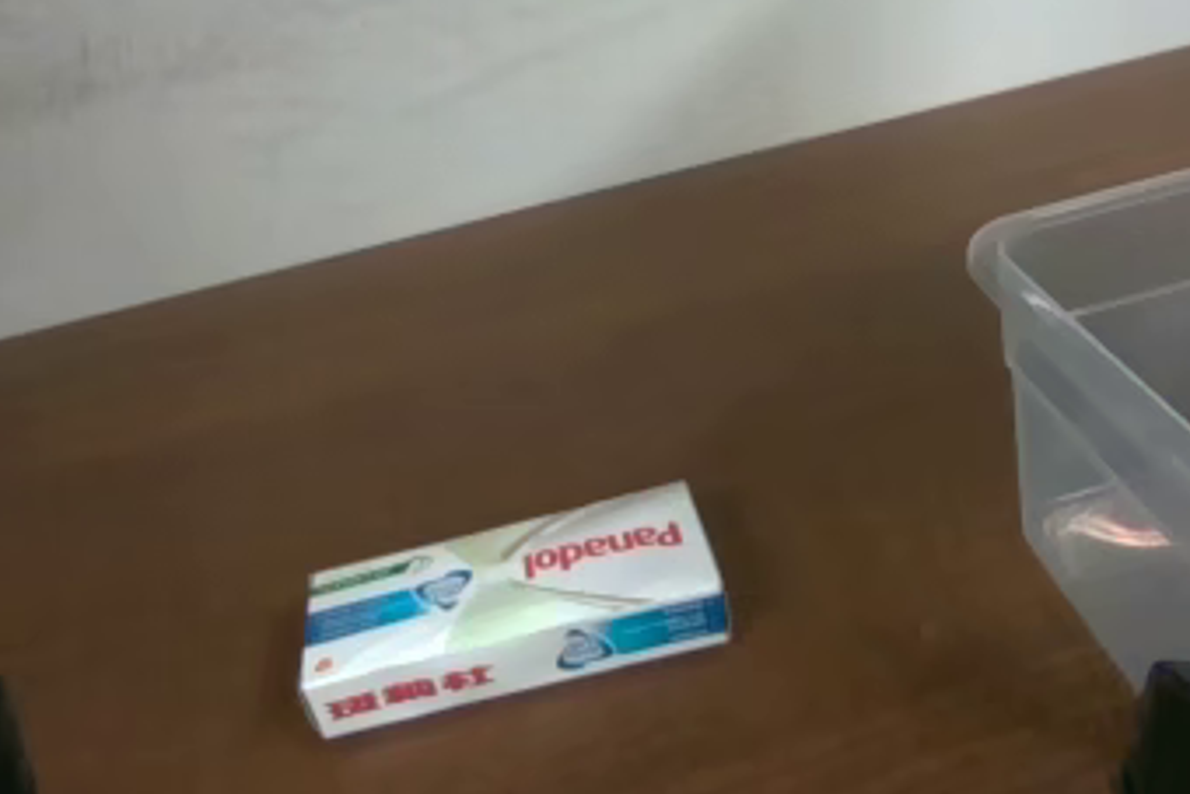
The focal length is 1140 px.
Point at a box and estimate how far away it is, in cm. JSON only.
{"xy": [540, 603], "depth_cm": 32.6}
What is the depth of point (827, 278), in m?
0.505
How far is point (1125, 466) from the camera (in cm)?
24.8
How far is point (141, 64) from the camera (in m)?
0.581
